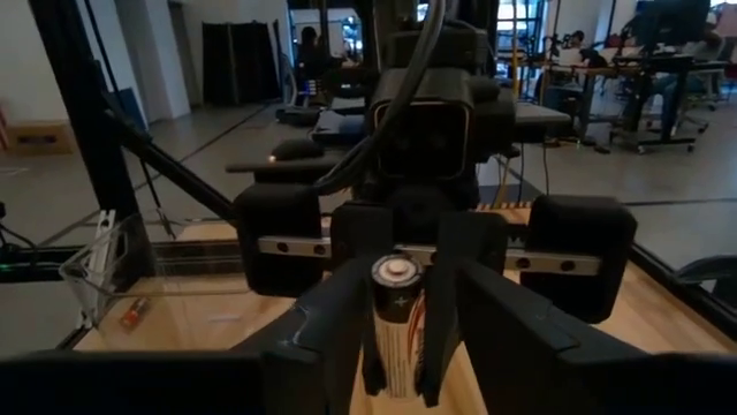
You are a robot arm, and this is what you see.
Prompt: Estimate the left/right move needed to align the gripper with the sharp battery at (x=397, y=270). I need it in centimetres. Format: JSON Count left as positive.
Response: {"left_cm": 0.4}

